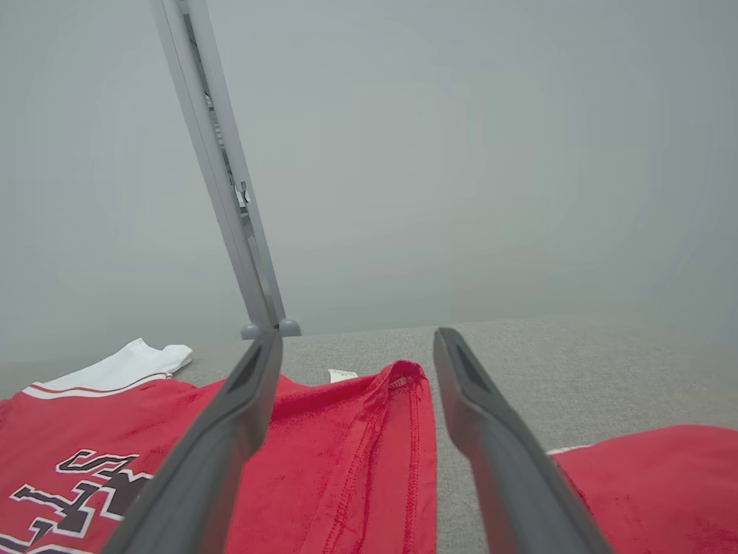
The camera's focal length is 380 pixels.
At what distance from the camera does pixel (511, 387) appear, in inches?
About 11.9 in

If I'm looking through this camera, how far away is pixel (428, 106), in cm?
About 57.2 cm

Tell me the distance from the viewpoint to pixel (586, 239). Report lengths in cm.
About 61.9 cm

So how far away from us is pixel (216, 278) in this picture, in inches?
About 27.7 in

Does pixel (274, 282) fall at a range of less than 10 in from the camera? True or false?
False

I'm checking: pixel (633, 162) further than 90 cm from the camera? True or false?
False

